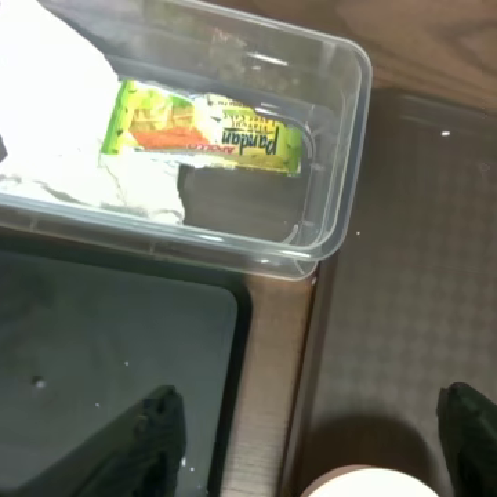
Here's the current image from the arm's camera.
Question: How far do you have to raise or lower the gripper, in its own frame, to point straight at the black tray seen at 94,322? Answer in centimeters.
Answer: down 11.2 centimeters

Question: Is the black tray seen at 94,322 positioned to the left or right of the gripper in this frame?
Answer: left

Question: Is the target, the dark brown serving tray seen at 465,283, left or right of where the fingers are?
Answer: right

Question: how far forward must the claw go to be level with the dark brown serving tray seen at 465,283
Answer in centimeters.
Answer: 23.9 centimeters

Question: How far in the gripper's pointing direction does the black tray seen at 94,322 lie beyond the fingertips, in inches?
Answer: 7.4 inches

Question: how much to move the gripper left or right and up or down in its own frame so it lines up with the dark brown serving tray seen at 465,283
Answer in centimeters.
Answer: right 12.6 centimeters; down 10.9 centimeters

